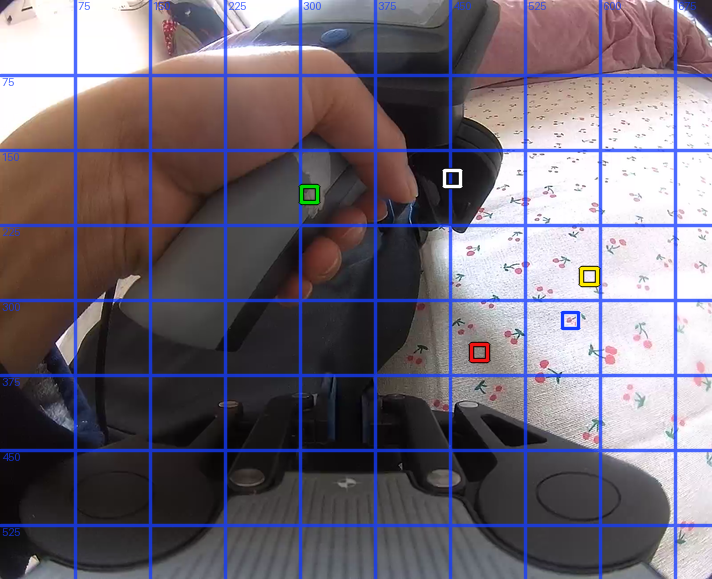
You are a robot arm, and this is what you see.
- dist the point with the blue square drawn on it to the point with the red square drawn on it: 0.057 metres
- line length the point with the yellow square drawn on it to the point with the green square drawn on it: 0.177 metres
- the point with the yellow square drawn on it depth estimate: 0.165 metres
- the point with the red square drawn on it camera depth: 0.172 metres
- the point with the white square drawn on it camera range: 0.148 metres
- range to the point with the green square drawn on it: 0.096 metres
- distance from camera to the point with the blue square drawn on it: 0.155 metres
